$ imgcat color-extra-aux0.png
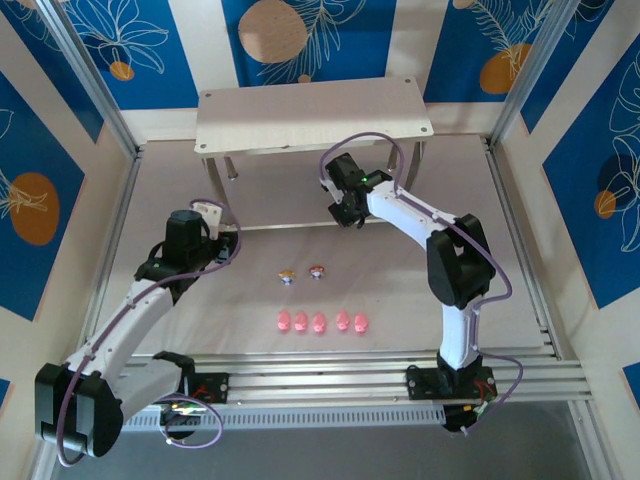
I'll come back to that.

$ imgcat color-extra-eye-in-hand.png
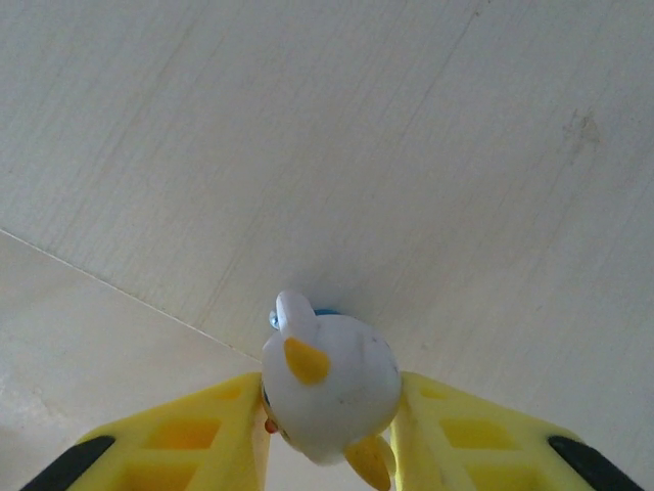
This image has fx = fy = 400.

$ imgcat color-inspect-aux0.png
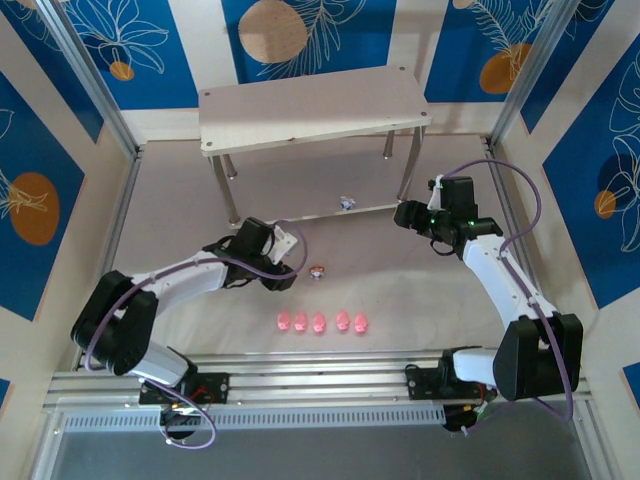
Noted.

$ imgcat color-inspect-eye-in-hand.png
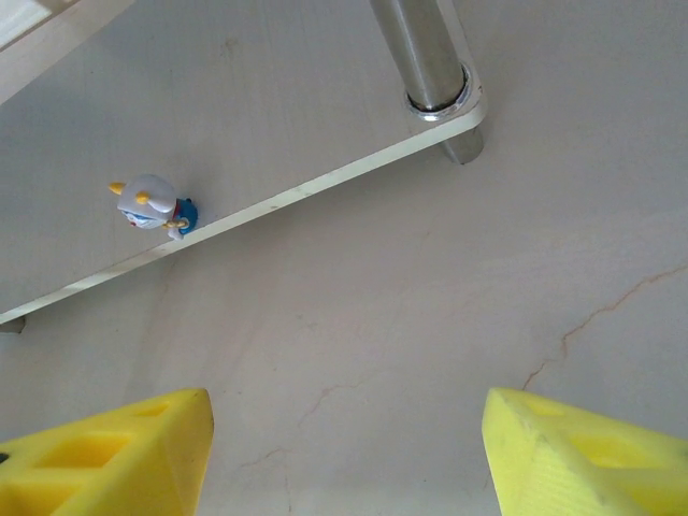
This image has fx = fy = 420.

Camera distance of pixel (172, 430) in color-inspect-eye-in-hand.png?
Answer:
3.0 inches
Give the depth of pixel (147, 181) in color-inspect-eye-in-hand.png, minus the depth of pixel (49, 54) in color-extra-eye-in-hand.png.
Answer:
4.7 inches
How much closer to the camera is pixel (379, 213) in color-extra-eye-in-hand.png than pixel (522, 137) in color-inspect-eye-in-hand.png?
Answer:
4.9 inches
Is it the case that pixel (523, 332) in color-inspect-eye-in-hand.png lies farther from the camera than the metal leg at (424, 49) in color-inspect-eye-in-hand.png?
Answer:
yes
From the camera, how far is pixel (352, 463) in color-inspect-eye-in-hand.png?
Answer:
9.8 inches
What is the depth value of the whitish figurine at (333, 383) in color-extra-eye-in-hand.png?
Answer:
3.0 inches
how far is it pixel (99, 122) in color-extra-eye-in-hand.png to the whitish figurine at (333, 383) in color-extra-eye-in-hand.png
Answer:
3.3 inches
